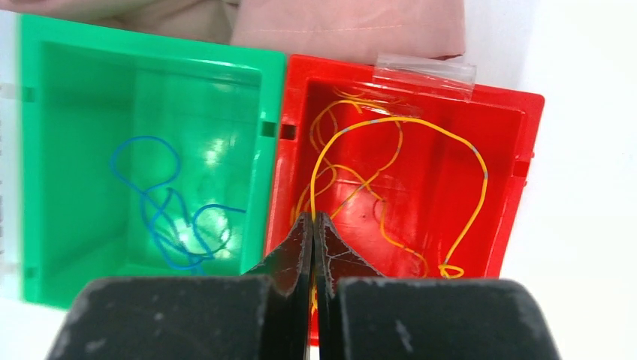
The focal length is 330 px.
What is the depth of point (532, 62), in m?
0.218
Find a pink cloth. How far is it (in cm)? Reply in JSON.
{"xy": [345, 30], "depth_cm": 15.4}
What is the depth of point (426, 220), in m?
0.230
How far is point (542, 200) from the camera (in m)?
0.234
